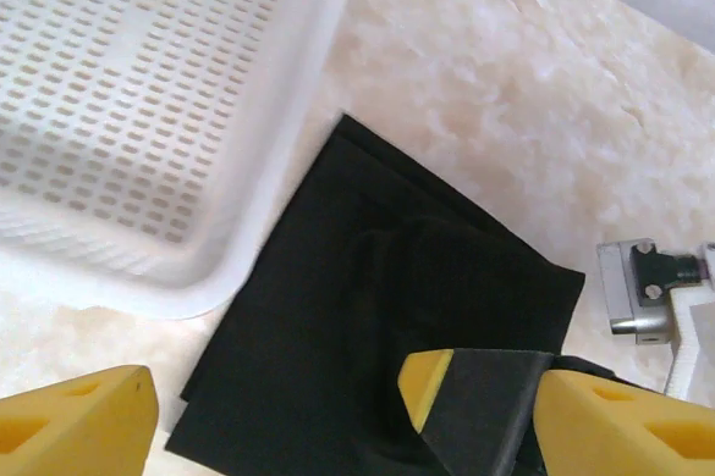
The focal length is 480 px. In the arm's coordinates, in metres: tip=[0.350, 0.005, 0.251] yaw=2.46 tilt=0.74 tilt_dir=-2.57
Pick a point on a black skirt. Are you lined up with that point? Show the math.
Black skirt: pixel (351, 309)
Going straight down, the gripper lands at: (247, 349)
Error right in the picture ≈ 0.070 m
Error up in the picture ≈ 0.028 m
Picture right, in the arm's axes = (cos(yaw), sin(yaw)) = (cos(2.46), sin(2.46)) = (-0.777, 0.630)
Picture up, in the arm's axes = (-sin(yaw), cos(yaw)) = (-0.630, -0.777)
Move = error right * picture right + error up * picture up = 0.070 * (-0.777, 0.630) + 0.028 * (-0.630, -0.777) = (-0.072, 0.022) m
New position = tip + move = (0.350, 0.005) + (-0.072, 0.022) = (0.278, 0.027) m
Length of the move = sqrt((-0.072)^2 + 0.022^2) = 0.075 m
Lined up (within 0.02 m)? 0.075 >= 0.02, so no
